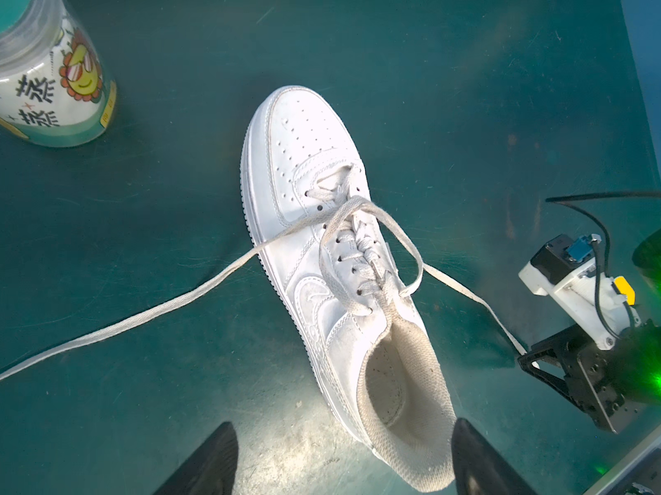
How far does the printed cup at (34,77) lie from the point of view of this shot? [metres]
about 0.158 m
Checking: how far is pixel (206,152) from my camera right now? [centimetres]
about 24.7 cm
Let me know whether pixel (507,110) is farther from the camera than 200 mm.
yes
